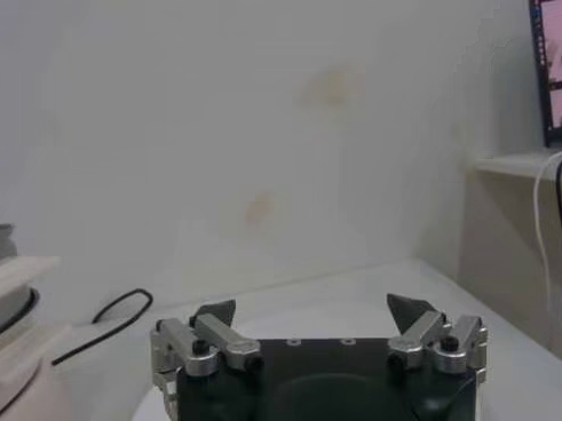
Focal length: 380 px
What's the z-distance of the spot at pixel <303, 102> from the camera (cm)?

62.8 cm.

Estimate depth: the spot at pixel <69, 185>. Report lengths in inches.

24.6 in.

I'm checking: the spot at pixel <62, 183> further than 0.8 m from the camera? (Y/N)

N.

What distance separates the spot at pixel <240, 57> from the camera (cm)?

60.9 cm.

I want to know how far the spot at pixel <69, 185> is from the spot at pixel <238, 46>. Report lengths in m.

0.356 m.

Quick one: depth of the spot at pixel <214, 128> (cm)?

62.5 cm.

